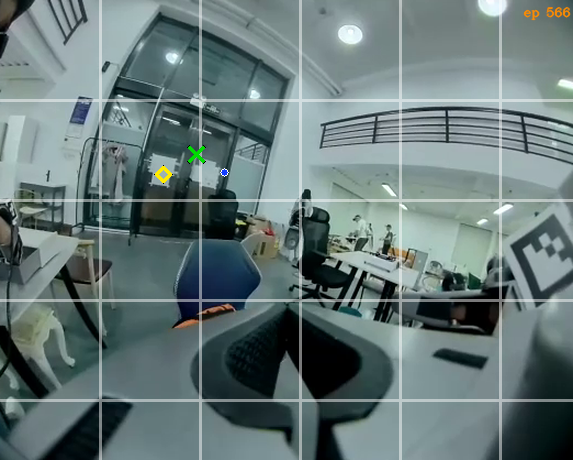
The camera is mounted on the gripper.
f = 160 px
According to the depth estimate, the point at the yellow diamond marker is 8.4 feet from the camera.
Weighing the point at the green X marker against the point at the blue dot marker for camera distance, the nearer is the point at the green X marker.
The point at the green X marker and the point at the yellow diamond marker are 2.5 feet apart.
